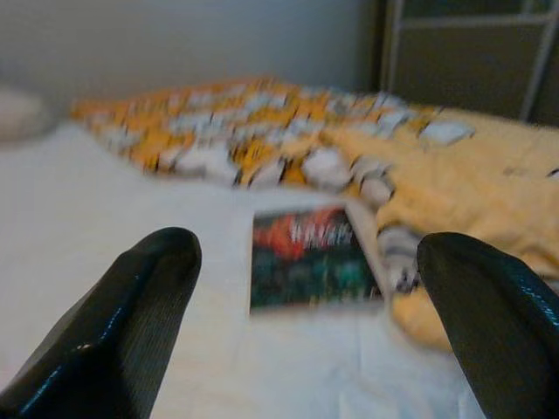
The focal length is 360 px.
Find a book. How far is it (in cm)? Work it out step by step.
Position in the image: (309, 259)
Edges: (251, 264), (363, 252)
Size in the image = √((363 − 251)² + (264 − 252)²) = 113 px
Real size ≈ 13.9 cm
Depth = focal length × real size ÷ size in the image = 360 × 13.9 ÷ 113 = 44.3 cm
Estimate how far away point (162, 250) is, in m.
0.08
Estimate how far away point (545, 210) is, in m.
0.44
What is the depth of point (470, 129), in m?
0.80
